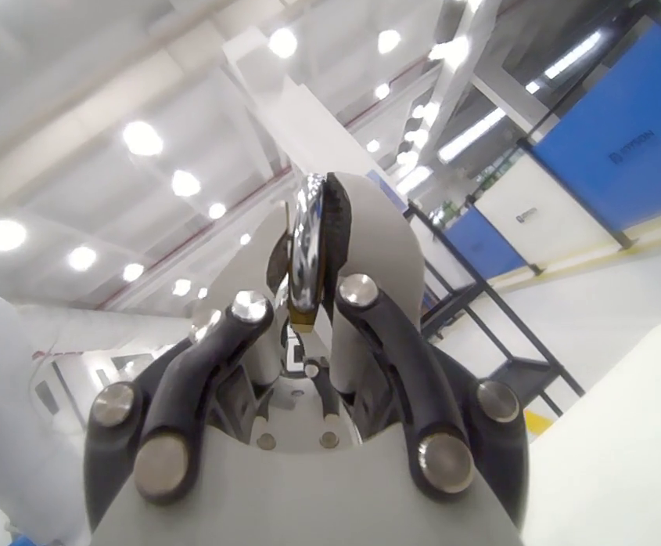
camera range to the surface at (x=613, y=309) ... 2.25 meters
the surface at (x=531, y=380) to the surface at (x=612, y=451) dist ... 0.86 meters
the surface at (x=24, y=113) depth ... 2.53 meters
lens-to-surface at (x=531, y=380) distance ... 1.26 meters
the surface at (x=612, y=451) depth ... 0.46 meters
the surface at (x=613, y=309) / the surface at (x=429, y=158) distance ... 4.29 meters
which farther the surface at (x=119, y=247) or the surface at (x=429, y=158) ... the surface at (x=429, y=158)
